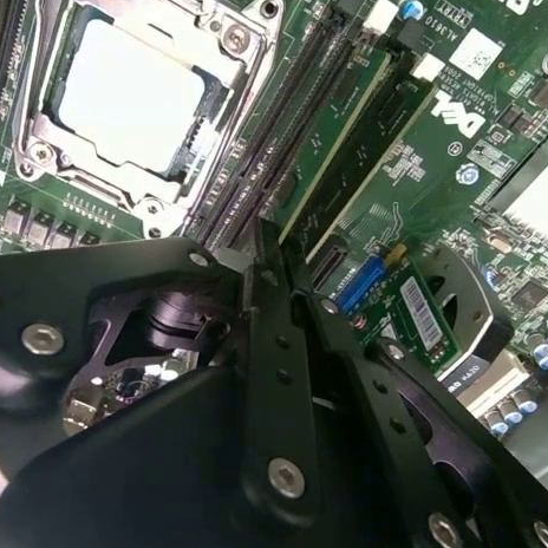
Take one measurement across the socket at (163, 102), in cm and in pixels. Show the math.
Physical span ≈ 7.8 cm
Edge pixels: (26, 67), (242, 123)
Span in pixels = √((242 − 26)² + (123 − 67)²) = 223 px
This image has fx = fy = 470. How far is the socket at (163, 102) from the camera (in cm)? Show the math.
Depth = focal length × physical span / span in pixels = 470 × 7.8 / 223 = 16.4 cm
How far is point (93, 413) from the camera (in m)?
0.24
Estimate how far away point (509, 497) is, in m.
0.08
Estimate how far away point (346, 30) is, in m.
0.15
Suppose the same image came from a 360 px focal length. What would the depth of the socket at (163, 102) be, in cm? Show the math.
Depth = focal length × physical span / span in pixels = 360 × 7.8 / 223 = 12.6 cm
